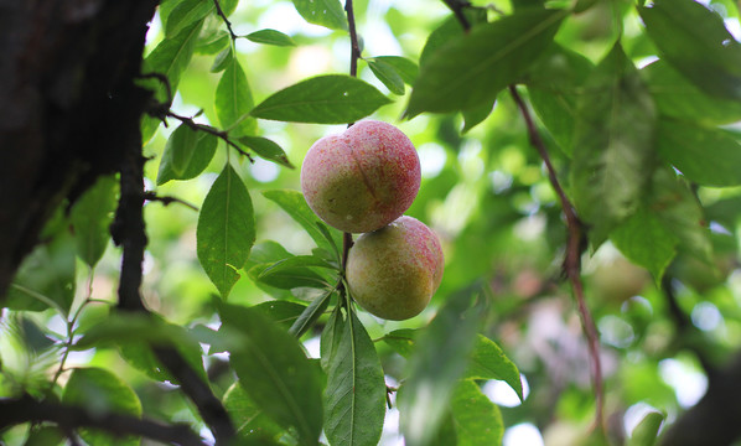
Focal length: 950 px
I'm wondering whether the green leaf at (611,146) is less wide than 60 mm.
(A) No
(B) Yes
(B)
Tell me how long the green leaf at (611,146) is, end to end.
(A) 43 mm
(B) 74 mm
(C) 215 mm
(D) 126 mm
(B)
